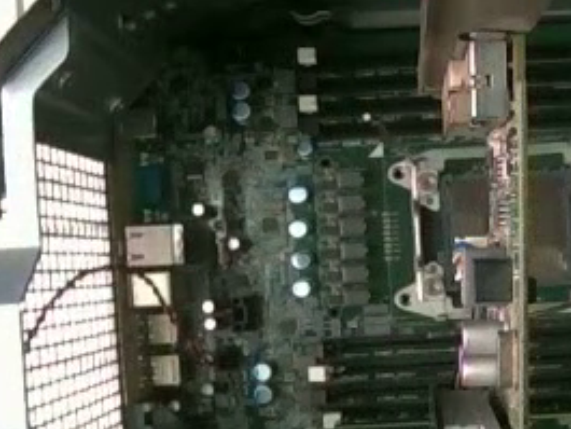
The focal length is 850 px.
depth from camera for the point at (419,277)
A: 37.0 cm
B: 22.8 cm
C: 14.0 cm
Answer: A
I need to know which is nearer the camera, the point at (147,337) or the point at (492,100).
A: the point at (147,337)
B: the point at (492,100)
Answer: B
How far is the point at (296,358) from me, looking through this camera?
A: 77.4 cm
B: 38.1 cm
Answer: B
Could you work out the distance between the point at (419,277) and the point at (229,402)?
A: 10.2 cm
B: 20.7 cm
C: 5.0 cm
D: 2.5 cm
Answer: A
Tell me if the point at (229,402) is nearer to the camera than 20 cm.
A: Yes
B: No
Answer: B
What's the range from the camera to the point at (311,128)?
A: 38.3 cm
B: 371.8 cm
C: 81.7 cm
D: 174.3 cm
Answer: A
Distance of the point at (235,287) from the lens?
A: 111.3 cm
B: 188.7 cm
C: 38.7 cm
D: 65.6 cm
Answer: C
